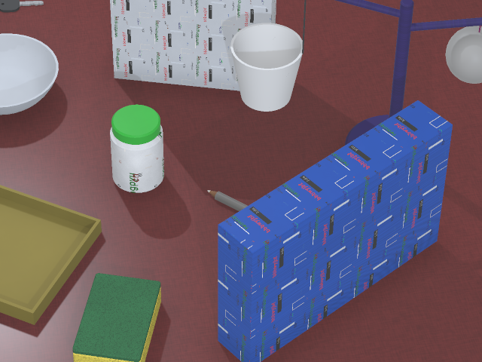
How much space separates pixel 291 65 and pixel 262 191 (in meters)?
0.164

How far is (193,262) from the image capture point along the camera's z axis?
1.935 m

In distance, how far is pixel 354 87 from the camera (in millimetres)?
2154

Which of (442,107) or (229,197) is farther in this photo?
(442,107)

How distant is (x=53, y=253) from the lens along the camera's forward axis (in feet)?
6.363

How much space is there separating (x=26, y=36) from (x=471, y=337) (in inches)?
27.62

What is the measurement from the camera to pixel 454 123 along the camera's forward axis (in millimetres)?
2109

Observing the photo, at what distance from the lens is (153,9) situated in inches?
81.60

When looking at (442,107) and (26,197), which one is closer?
(26,197)

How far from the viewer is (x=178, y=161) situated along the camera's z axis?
2055 mm

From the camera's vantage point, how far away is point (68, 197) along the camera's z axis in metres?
2.008

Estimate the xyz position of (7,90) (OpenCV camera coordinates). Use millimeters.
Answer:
(-297, -114, 2137)

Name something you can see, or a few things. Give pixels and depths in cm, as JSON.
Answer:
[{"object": "cup", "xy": [266, 64], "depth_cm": 203.6}, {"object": "box", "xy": [330, 232], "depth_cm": 178.1}]

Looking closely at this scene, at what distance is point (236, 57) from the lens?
196.1cm

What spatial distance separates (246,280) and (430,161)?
0.262 m

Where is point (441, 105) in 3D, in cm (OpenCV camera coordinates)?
(25.4, -9.6, 213.2)

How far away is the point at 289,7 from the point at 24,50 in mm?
366

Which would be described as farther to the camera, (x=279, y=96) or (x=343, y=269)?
(x=279, y=96)
